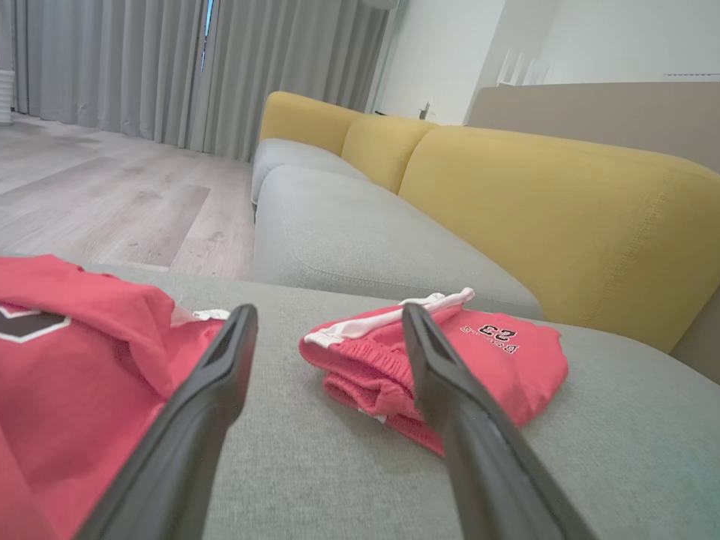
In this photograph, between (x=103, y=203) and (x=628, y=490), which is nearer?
(x=628, y=490)

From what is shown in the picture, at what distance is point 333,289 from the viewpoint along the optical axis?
61.0 centimetres

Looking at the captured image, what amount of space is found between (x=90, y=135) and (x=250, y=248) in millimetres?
2216

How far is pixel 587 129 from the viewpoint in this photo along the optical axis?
121.9 centimetres

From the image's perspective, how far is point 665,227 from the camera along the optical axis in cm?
70.2

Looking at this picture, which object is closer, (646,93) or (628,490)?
(628,490)

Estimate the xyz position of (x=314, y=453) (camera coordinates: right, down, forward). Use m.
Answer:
(-0.026, 0.107, 0.206)

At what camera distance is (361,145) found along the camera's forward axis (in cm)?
231.1

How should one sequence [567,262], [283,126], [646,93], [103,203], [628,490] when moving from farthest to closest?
[283,126]
[103,203]
[646,93]
[567,262]
[628,490]

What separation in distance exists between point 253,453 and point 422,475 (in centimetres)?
10.1

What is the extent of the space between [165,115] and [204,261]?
8.306ft

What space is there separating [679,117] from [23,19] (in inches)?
157.63

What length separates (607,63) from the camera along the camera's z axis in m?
1.50

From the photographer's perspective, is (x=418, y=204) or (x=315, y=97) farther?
(x=315, y=97)

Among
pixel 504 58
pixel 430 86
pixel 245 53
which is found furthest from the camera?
pixel 245 53

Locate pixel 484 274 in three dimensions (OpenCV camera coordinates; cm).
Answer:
(25.7, 1.1, 78.4)

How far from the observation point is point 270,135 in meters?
2.65

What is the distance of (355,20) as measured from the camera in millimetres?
3216

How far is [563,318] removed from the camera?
798 mm

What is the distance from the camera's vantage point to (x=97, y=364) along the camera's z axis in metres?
0.17

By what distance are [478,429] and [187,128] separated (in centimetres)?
370.0

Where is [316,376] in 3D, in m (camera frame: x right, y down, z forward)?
(-0.032, 0.080, 0.268)

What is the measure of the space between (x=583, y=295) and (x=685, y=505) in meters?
0.57
